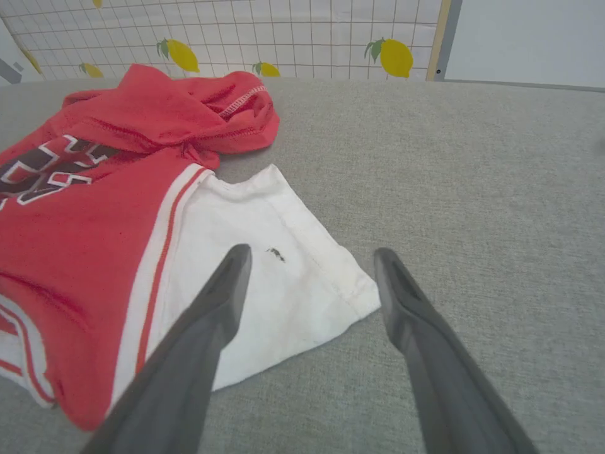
distance camera the spot at pixel (64, 325)
5.7 inches

Checking: how far is the garment at (55, 234) from my camera right now?
6.6 inches

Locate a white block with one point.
I can't see the white block here.

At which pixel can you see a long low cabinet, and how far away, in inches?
I can't tell, because I don't see any long low cabinet.

How much distance separates the camera from the spot at pixel (402, 284)?
3.6 inches

Checking: how far is the spot at pixel (466, 198) from the sleeve at (288, 264)?
5.0 inches

